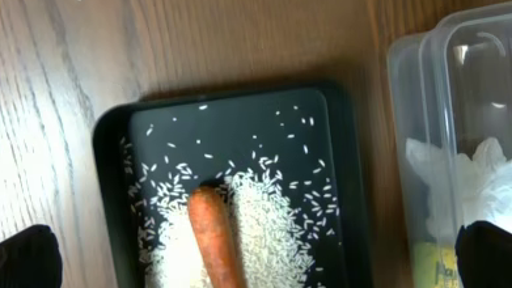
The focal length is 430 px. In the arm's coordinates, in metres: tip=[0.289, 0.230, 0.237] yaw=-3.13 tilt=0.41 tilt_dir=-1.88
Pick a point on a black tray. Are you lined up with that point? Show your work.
Black tray: pixel (207, 123)
Spot straight below the gripper: (211, 117)
Gap right in the image ~ -0.002 m
Gap up in the image ~ -0.004 m
Image right, in the arm's axes = (cos(yaw), sin(yaw)) = (cos(-3.13), sin(-3.13)) = (-1.000, -0.012)
Image up, in the arm's axes = (-sin(yaw), cos(yaw)) = (0.012, -1.000)
Move = gap right * image right + gap up * image up = -0.002 * (-1.000, -0.012) + (-0.004) * (0.012, -1.000) = (0.002, 0.004) m
Target = tip + move = (0.289, 0.230) + (0.002, 0.004) = (0.291, 0.234) m
Distance to move = sqrt(0.002**2 + 0.004**2) = 0.004 m
Lined up (within 0.02 m)? 0.004 < 0.02, so yes
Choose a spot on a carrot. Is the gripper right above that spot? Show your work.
Carrot: pixel (207, 211)
Spot straight below the gripper: (211, 117)
Gap right in the image ~ -0.003 m
Gap up in the image ~ -0.068 m
Image right, in the arm's axes = (cos(yaw), sin(yaw)) = (cos(-3.13), sin(-3.13)) = (-1.000, -0.012)
Image up, in the arm's axes = (-sin(yaw), cos(yaw)) = (0.012, -1.000)
Move = gap right * image right + gap up * image up = -0.003 * (-1.000, -0.012) + (-0.068) * (0.012, -1.000) = (0.002, 0.068) m
Target = tip + move = (0.289, 0.230) + (0.002, 0.068) = (0.291, 0.298) m
Distance to move = sqrt(0.002**2 + 0.068**2) = 0.068 m
Lined up (within 0.02 m)? 0.068 >= 0.02, so no
